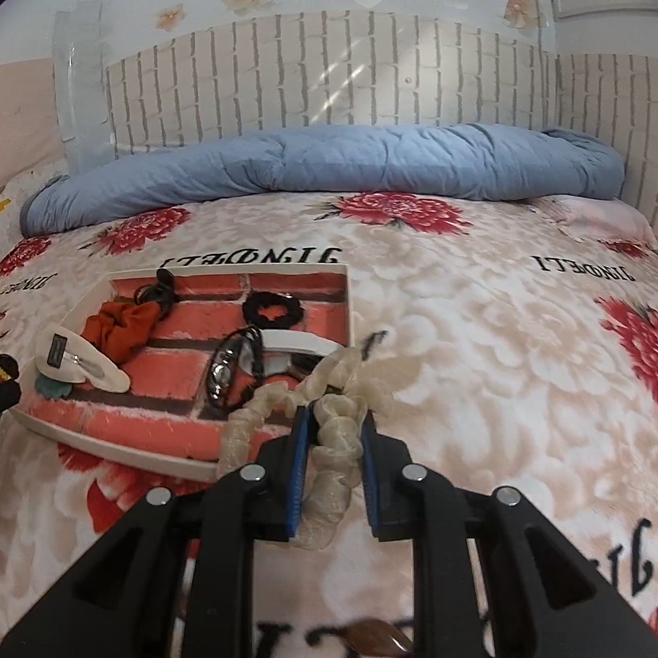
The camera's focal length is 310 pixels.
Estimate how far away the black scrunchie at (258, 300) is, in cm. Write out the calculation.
Physical size ≈ 6.2 cm
Edge pixels: (242, 310), (302, 310)
Size in the image = 302 - 242 = 60 px
Depth = focal length · physical size / size in the image = 310 · 6.2 / 60 = 32.0 cm
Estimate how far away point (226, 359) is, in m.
0.242
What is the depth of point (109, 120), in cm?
81.9
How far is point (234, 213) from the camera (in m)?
0.593
